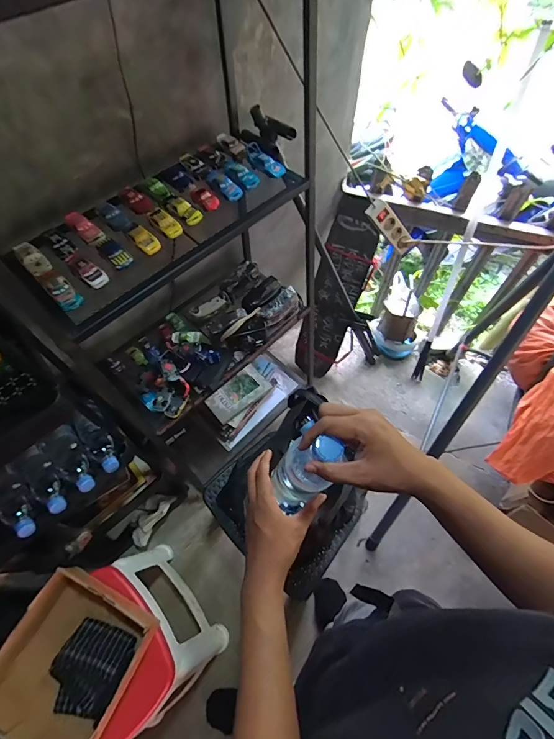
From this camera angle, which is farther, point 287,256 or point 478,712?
point 287,256

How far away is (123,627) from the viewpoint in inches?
32.57

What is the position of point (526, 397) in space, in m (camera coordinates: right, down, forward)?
(0.771, 0.085, 1.083)

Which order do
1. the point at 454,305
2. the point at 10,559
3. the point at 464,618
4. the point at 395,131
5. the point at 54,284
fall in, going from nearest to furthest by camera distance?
1. the point at 464,618
2. the point at 54,284
3. the point at 10,559
4. the point at 454,305
5. the point at 395,131

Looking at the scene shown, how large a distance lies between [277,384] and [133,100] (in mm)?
1006

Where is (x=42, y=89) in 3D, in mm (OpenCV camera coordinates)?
(-384, -459, 574)

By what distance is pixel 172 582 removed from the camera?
46.46 inches

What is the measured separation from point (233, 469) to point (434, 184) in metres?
2.09

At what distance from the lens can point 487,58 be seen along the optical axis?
1.42 metres

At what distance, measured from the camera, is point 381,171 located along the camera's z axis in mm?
1233

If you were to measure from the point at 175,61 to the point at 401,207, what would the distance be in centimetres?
93.6

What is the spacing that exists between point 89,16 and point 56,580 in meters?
1.13

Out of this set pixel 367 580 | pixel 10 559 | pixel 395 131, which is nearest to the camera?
pixel 10 559

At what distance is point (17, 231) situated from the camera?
0.65 metres

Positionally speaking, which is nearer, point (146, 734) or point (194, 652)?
point (194, 652)

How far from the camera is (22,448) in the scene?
0.86m

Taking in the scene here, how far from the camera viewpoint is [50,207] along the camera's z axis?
67.2cm

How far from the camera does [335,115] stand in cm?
108.3

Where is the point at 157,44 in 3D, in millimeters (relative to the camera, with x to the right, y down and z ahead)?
(-215, -583, 628)

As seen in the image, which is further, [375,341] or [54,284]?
[375,341]

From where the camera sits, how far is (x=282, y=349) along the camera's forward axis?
1.75 meters

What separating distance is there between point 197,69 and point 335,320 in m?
1.05

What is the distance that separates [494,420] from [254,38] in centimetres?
163.3
